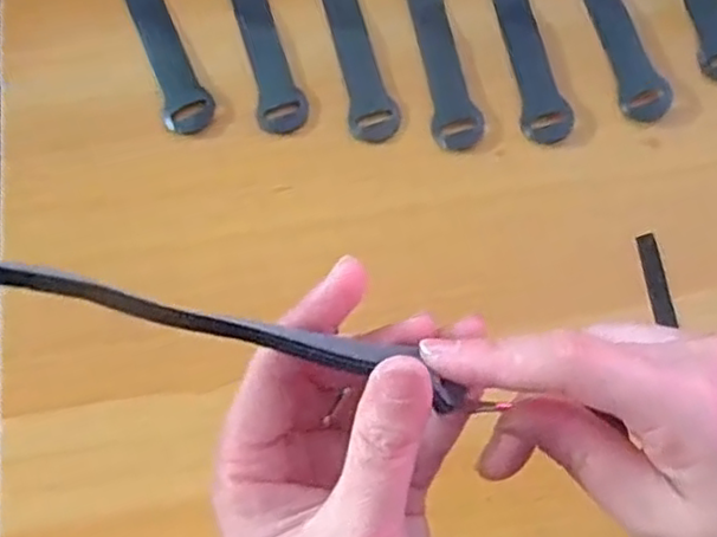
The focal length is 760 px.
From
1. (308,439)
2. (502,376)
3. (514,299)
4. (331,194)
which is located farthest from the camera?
(331,194)

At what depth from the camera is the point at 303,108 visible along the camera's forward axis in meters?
0.407

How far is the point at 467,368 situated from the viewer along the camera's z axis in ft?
0.716

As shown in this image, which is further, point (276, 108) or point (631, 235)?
point (276, 108)

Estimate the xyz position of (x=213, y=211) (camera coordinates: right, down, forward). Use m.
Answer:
(-0.073, -0.031, 0.403)

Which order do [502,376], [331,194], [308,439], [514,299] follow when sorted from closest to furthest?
[502,376]
[308,439]
[514,299]
[331,194]

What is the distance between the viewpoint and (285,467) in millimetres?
239

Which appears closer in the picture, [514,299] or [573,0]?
[514,299]

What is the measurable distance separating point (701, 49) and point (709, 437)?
0.878 feet

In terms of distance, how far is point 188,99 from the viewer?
1.371ft

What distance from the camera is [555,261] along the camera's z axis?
0.364m

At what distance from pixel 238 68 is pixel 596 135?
0.197 meters

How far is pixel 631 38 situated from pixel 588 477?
265mm

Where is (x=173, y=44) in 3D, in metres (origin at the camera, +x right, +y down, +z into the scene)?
(-0.102, -0.125, 0.429)

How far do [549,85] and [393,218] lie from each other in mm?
111

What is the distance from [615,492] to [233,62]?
0.303 m

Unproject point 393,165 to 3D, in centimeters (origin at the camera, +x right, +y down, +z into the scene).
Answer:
(1.9, -5.4, 39.2)

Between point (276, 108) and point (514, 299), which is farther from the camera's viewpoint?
point (276, 108)

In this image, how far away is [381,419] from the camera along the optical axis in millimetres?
212

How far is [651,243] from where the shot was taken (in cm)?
36.7

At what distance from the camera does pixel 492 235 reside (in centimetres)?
36.8

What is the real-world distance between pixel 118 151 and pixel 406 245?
16.2 cm

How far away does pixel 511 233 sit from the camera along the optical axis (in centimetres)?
36.8
